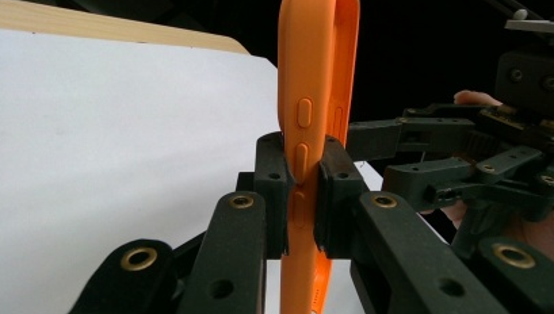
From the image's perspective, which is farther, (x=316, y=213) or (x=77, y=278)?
(x=77, y=278)

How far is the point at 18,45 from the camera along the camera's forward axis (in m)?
0.284

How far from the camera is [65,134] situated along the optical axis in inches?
9.74

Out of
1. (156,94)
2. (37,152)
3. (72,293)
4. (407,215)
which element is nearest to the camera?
(407,215)

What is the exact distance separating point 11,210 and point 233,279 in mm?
215

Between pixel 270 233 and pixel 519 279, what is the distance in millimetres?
56

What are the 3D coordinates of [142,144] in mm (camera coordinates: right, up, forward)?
(-130, 13, 285)

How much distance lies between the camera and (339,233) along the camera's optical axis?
86 millimetres

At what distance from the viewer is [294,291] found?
0.409 ft

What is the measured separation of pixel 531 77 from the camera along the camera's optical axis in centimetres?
16.5

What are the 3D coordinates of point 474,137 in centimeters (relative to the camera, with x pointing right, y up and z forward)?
(12.3, 1.2, 18.2)

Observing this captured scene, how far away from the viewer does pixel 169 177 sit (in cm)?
27.5

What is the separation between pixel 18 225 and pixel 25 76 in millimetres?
154

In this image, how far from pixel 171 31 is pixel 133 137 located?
30.3cm

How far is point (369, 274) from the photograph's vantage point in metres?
0.076

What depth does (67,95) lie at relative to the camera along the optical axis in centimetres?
27.6

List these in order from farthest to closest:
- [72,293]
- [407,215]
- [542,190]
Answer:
[72,293], [542,190], [407,215]

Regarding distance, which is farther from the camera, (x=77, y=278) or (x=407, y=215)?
(x=77, y=278)

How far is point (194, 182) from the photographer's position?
11.33 inches

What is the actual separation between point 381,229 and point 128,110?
0.305 metres

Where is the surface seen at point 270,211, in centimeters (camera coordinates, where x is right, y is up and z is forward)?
(-0.2, -1.6, 8.4)

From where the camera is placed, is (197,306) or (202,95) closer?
(197,306)

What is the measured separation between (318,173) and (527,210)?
108 millimetres
